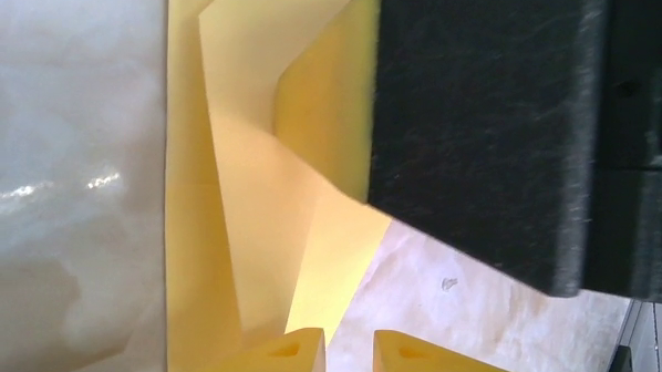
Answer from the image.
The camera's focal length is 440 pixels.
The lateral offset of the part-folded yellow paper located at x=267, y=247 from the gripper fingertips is 23 millimetres left.
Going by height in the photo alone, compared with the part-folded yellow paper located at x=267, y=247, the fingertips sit lower.
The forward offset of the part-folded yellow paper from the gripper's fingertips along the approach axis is 31 millimetres.
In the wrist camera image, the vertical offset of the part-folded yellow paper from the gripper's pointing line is 6 millimetres up.
